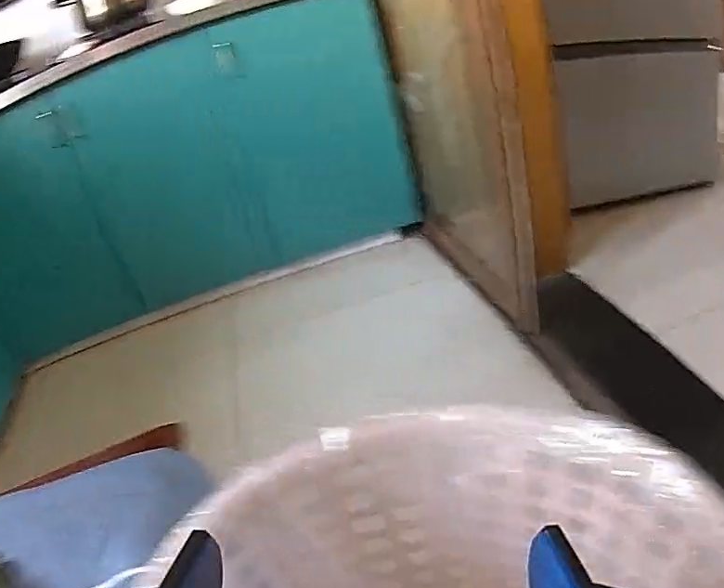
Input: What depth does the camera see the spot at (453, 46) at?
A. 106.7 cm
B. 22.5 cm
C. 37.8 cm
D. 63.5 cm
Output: A
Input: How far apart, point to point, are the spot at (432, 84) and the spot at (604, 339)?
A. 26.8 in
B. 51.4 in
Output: A
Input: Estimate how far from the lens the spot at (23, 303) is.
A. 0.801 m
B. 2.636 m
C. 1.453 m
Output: C
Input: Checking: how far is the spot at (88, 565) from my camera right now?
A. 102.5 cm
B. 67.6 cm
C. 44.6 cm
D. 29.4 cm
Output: D
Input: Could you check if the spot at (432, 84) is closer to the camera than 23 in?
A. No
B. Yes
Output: A
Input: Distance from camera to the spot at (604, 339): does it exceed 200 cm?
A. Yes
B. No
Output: B
